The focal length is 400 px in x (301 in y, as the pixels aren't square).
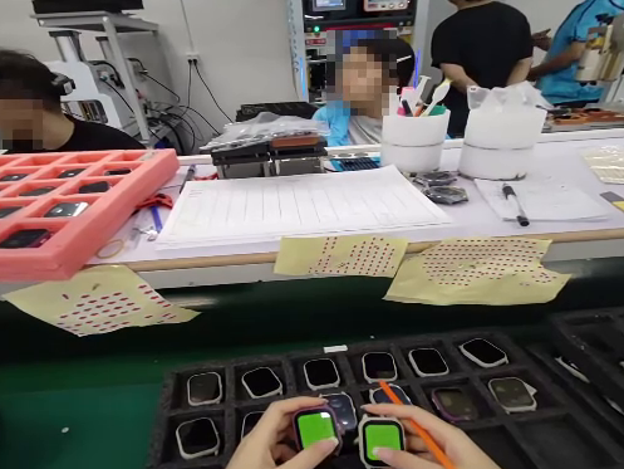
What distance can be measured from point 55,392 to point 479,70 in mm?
2098

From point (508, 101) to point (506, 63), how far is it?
1683mm

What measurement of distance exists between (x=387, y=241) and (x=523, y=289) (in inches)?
7.25

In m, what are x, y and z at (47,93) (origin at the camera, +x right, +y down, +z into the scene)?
(-0.681, -0.480, 1.019)

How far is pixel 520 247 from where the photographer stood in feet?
1.30

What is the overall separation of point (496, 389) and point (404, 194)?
0.31 meters

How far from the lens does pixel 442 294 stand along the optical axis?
442 mm

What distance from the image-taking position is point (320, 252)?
0.38 meters

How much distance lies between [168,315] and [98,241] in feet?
0.43

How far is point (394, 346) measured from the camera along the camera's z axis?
50.8 centimetres

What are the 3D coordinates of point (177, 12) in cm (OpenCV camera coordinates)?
(-93.8, -204.0, 281.2)

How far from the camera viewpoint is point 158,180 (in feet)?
1.79

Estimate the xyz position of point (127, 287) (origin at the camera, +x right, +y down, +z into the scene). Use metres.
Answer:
(-0.185, 0.071, 0.394)

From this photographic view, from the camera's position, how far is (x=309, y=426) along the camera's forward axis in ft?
1.12

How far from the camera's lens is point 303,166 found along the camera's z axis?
678 mm

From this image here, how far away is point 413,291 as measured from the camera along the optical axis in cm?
43.1

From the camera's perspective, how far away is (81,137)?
115.6cm

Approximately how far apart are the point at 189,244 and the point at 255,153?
0.24 metres
